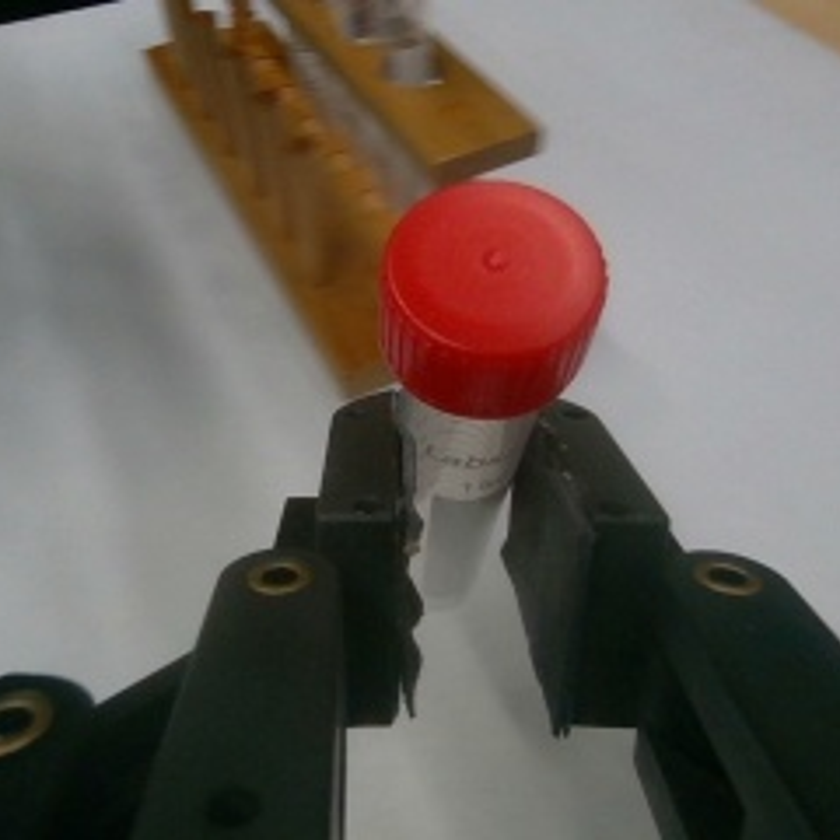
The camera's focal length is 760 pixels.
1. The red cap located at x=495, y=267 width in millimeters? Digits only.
17
